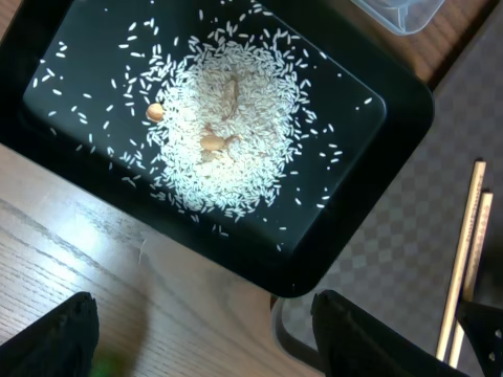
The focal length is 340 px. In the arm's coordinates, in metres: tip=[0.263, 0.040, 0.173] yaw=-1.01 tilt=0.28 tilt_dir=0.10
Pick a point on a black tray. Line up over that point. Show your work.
Black tray: pixel (352, 73)
Where the gripper would land: (172, 185)
Offset right in the image ≈ 0.142 m
Offset up in the image ≈ 0.088 m
Image right, in the arm's axes = (cos(yaw), sin(yaw)) = (cos(-1.01), sin(-1.01)) = (0.532, -0.847)
Image up, in the arm's axes = (-sin(yaw), cos(yaw)) = (0.847, 0.532)
Move = offset right * image right + offset up * image up = 0.142 * (0.532, -0.847) + 0.088 * (0.847, 0.532) = (0.150, -0.073) m
Goal = tip + move = (0.263, 0.040) + (0.150, -0.073) = (0.413, -0.033) m
Length of the move = sqrt(0.150^2 + (-0.073)^2) = 0.167 m
Lined up already (within 0.02 m)? 0.167 >= 0.02, so no
